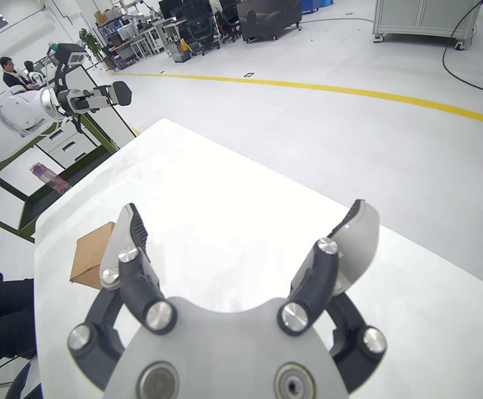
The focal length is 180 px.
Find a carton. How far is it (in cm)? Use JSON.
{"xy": [91, 257], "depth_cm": 28.0}
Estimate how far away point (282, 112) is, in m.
1.611
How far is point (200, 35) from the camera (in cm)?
294.8
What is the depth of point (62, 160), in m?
1.260
